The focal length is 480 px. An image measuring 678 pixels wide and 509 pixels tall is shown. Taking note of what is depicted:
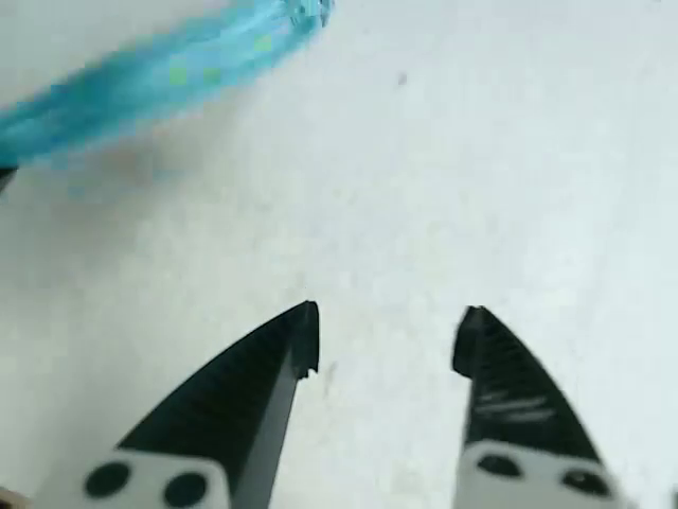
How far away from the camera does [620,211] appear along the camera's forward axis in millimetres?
343

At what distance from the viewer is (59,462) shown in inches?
11.67

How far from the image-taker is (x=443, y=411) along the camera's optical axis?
12.36 inches

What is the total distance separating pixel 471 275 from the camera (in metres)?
0.330

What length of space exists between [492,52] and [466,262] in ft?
0.535

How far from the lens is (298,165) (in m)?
0.339

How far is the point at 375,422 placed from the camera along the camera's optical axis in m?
0.311

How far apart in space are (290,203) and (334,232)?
0.037 metres

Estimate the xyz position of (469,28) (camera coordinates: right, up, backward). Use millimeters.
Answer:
(91, 173, -365)

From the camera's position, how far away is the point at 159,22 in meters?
0.354

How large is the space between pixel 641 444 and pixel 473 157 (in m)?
0.224

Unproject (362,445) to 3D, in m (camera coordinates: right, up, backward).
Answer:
(0.008, -0.123, -0.309)

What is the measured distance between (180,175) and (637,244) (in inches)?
12.75

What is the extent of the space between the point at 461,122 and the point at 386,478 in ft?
0.823

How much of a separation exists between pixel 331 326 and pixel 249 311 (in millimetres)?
55

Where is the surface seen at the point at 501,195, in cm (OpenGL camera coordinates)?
(10.8, 4.2, -34.1)

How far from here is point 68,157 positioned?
33.1 centimetres

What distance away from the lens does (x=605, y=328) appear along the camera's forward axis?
1.076 feet
